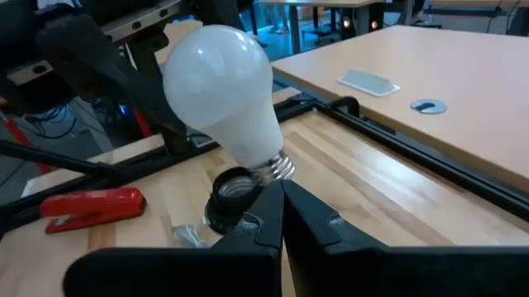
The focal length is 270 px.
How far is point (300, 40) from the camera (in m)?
3.63
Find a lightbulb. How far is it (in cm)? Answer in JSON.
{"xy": [217, 77], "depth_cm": 12.2}
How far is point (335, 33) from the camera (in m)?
3.64
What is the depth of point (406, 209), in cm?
40.7
